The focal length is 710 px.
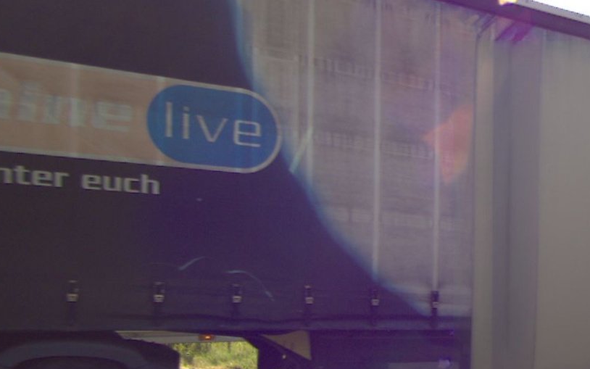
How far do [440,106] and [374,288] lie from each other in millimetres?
1576

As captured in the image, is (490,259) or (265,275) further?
(490,259)

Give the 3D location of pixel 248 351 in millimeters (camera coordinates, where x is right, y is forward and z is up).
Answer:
(-340, 5485, -1211)

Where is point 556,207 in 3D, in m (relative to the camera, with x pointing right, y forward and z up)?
(2.39, 6.32, -0.17)

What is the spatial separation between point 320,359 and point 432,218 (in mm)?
1440

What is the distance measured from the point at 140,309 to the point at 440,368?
2.69m

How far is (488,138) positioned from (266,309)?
7.79 ft

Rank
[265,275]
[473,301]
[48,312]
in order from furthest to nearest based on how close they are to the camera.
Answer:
[473,301]
[265,275]
[48,312]

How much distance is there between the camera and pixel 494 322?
19.8ft

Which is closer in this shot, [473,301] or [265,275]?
[265,275]

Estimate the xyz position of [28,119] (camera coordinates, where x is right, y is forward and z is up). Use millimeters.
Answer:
(-1623, 5119, 361)

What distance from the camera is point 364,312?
5.69m

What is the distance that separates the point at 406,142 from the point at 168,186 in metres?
1.89

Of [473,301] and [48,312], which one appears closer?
[48,312]

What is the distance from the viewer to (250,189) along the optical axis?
552 cm

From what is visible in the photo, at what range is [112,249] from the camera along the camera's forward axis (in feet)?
17.2

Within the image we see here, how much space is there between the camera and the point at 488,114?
620cm

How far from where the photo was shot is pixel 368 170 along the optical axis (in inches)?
230

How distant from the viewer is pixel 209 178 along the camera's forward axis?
17.7ft

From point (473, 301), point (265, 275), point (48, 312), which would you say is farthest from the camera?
point (473, 301)

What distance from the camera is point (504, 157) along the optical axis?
20.4 feet

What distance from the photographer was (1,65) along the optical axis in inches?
200

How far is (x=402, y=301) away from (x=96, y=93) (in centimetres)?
263
